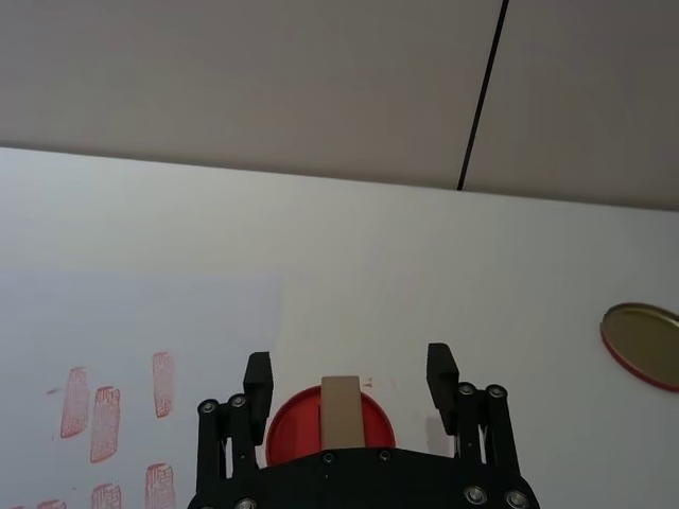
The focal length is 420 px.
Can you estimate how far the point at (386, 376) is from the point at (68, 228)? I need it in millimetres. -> 278
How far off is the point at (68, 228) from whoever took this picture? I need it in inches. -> 13.2
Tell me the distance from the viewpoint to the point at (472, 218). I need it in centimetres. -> 36.0
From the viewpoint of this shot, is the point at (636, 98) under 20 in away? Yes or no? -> yes
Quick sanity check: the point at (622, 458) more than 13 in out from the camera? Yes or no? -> no
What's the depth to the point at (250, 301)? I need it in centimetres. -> 28.9
